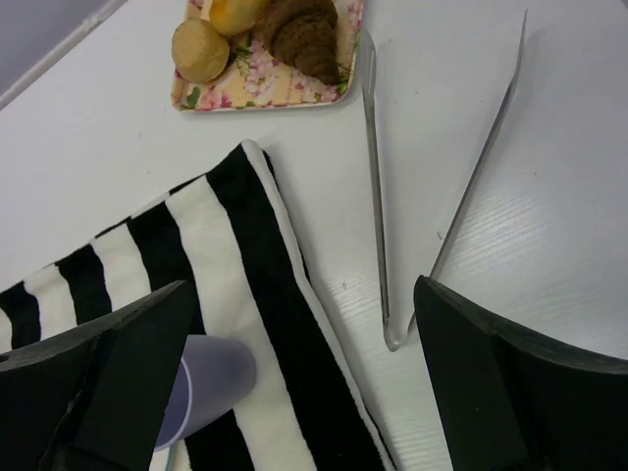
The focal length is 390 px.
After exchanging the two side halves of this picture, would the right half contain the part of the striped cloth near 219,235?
Yes

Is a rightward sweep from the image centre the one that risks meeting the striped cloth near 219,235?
No

